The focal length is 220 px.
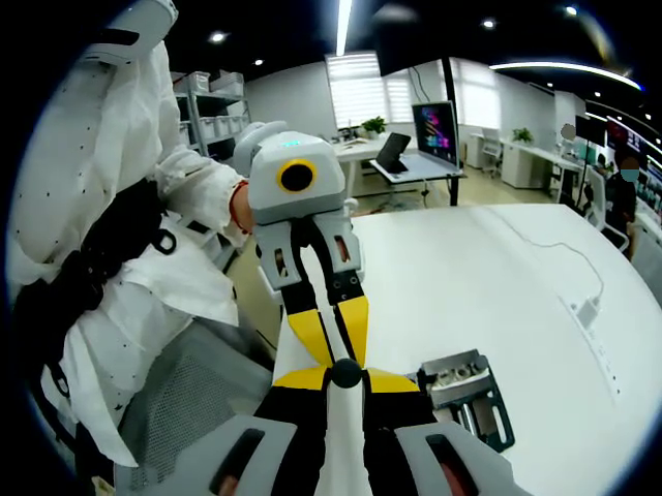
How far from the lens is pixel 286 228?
0.566 feet

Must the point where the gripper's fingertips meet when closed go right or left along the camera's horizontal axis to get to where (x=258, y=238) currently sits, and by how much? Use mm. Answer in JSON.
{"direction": "left", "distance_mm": 70}

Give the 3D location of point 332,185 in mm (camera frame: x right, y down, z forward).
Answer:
(-6, -59, 160)

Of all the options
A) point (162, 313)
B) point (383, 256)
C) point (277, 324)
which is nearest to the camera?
point (162, 313)

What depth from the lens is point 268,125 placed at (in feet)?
0.50

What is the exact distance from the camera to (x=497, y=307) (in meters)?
0.32

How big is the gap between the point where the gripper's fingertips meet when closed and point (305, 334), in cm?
3.2

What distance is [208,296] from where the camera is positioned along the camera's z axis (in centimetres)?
21.3

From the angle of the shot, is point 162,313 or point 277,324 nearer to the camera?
point 162,313

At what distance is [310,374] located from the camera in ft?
0.30

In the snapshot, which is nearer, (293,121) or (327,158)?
(327,158)

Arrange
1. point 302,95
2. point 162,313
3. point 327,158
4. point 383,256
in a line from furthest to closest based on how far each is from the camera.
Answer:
1. point 302,95
2. point 383,256
3. point 162,313
4. point 327,158

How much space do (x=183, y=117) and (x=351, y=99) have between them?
3154mm

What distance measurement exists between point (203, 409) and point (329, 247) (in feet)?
0.86

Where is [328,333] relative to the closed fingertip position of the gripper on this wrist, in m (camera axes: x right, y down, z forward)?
(-0.024, 0.054, 0.225)

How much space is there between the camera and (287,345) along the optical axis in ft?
1.11

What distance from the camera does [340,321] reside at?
14.7 cm

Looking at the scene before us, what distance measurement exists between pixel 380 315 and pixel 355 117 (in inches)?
166.76

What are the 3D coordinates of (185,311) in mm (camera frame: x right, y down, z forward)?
(-158, 49, 181)

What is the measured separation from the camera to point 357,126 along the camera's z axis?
3429 mm

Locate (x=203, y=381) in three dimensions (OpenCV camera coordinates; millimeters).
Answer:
(-178, 154, 215)

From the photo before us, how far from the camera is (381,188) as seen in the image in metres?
2.90

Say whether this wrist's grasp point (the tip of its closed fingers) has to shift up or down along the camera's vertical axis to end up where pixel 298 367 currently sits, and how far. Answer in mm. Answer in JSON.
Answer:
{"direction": "down", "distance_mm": 96}

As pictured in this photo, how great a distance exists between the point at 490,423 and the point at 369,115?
4.47 metres

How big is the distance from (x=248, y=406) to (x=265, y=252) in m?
0.26

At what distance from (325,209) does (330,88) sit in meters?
4.36

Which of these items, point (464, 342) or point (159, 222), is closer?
point (159, 222)
